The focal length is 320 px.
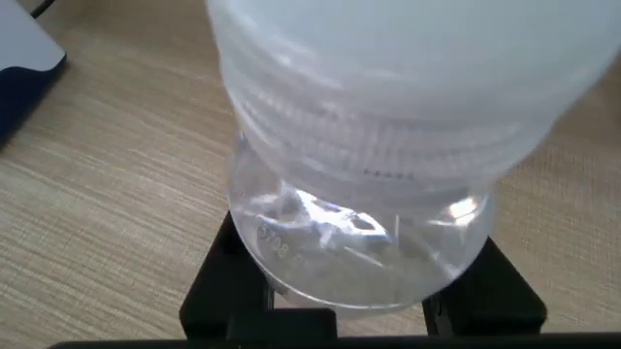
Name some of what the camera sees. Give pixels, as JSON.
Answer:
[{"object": "bottle", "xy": [359, 194]}]

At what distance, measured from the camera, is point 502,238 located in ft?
0.72

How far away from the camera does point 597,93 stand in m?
0.28

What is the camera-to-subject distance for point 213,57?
0.27 m

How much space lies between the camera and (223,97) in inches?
10.06
